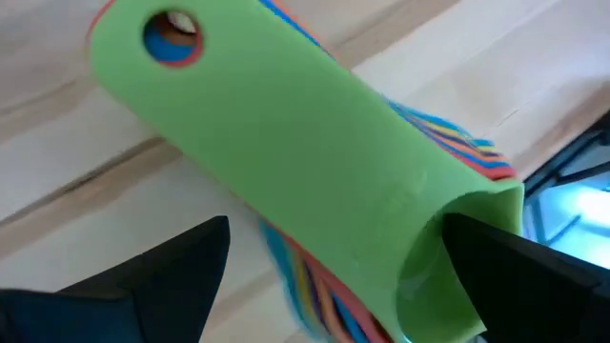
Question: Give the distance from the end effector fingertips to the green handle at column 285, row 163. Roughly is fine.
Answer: about 5 centimetres

